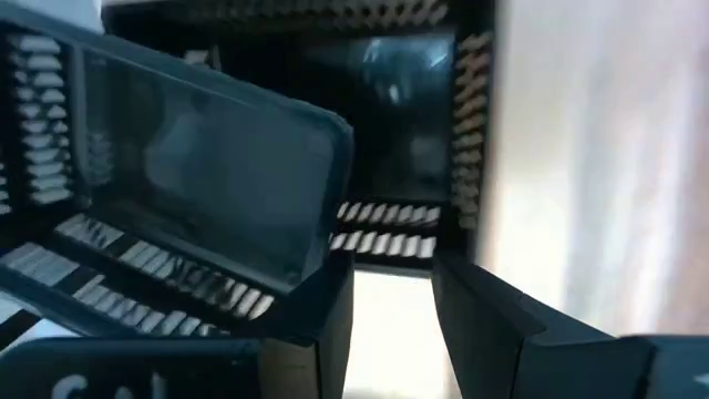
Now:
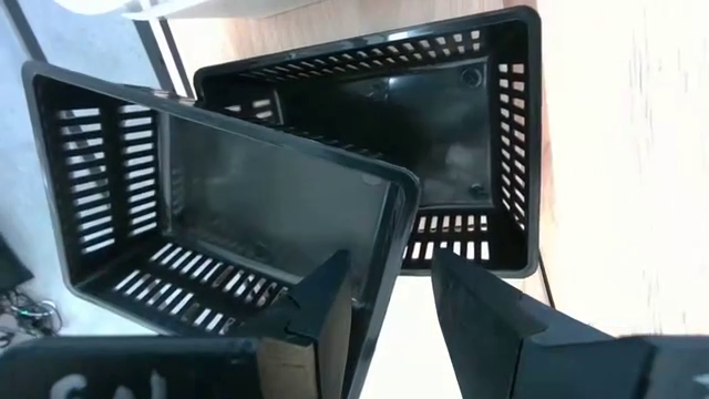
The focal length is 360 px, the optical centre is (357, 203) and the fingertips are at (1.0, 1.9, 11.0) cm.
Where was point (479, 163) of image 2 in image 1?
[434, 152]
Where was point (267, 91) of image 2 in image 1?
[205, 41]
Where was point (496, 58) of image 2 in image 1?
[461, 32]
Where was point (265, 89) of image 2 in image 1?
[202, 38]
